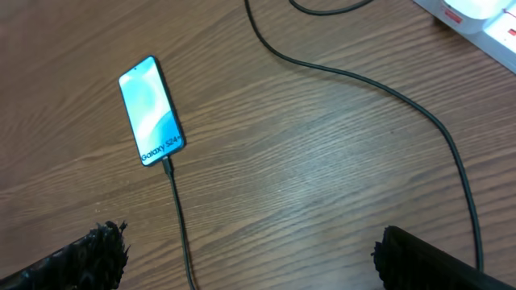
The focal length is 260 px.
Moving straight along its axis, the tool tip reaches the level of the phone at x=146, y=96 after 12.4 inches.
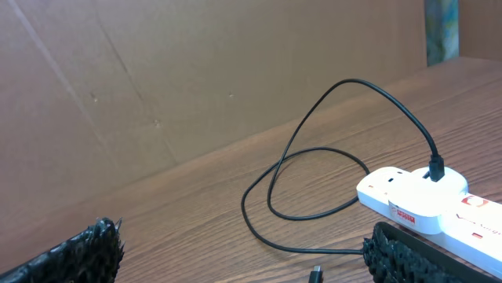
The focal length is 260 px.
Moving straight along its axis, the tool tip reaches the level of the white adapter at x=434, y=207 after 4.5 inches.
